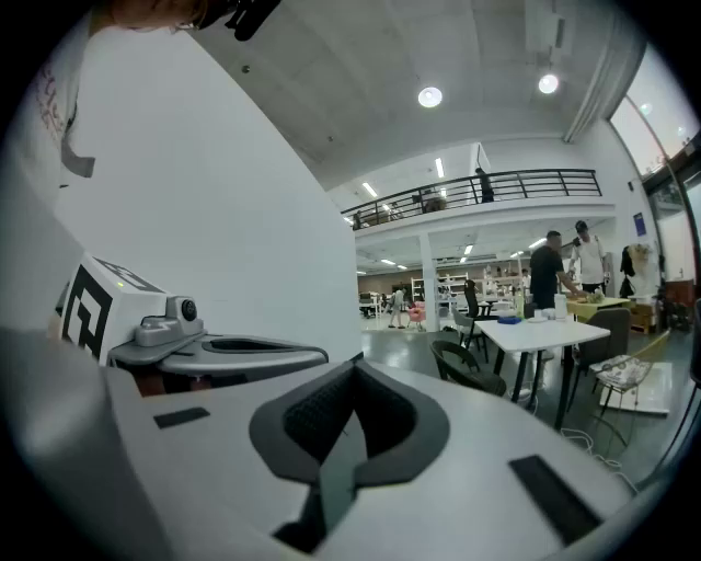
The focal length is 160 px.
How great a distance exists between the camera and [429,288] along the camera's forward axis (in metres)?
3.714

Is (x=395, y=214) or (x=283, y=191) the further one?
(x=395, y=214)

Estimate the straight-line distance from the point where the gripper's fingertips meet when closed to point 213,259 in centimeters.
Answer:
114.9

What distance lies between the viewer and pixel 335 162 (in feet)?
16.337

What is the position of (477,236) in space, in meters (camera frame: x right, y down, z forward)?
(3.441, -1.232, 3.946)

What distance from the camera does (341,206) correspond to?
25.642ft

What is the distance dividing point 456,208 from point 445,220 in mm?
379

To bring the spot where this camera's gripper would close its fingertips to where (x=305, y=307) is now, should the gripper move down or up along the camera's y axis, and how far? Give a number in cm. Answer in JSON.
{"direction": "down", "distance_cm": 21.5}

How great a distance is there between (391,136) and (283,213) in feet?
15.120

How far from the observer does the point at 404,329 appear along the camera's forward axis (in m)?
4.661

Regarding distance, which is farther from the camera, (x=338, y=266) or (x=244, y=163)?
(x=338, y=266)

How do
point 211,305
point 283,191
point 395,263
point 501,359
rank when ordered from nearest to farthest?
point 211,305
point 501,359
point 283,191
point 395,263

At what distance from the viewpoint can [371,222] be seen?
16.156ft

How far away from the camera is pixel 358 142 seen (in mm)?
4295

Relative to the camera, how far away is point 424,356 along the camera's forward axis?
2339mm

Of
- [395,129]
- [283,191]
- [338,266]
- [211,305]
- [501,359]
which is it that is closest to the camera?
[211,305]

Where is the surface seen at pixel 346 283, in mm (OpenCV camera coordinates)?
(-113, 48, 2324)

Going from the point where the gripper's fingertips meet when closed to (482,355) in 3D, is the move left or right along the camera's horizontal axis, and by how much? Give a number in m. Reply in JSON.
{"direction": "right", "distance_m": 1.928}

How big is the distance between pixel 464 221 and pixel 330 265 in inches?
130.93

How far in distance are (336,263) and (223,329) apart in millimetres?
1506

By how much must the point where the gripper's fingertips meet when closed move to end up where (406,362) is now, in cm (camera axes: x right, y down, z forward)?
(77.7, 116.1, 212.1)

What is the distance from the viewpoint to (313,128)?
3.776 m

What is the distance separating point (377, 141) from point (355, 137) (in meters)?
0.676

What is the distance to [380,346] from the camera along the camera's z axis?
3033mm

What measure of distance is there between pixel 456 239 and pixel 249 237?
5.052 m

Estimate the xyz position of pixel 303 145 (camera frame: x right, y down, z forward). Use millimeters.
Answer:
(-1652, -4392, 4376)

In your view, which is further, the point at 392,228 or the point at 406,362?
the point at 392,228
